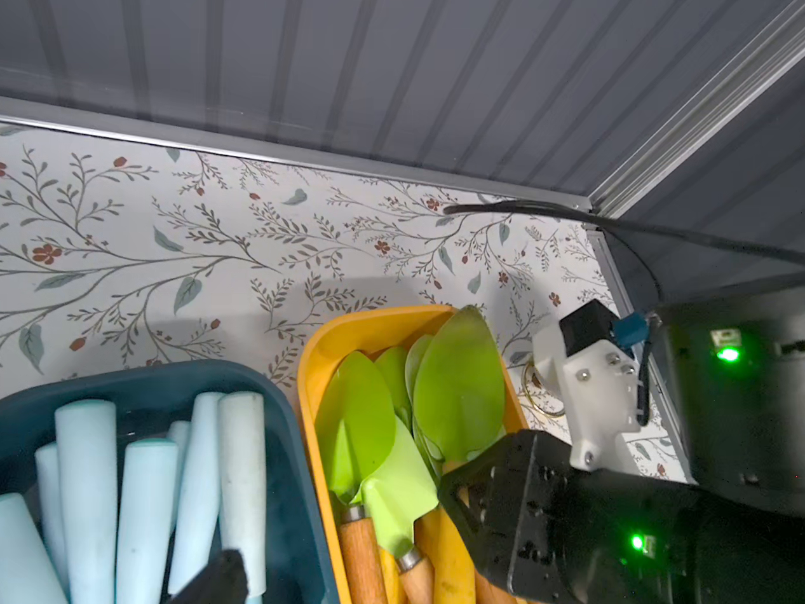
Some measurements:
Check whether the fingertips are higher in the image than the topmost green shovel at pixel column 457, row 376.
no
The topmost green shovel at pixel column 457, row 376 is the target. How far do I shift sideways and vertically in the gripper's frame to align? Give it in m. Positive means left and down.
-0.031, +0.078
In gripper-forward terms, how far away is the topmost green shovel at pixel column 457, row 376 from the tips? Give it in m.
0.193
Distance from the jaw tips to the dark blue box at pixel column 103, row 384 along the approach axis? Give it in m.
0.128
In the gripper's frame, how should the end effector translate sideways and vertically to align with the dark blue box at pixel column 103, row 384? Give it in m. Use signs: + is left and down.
+0.165, +0.040
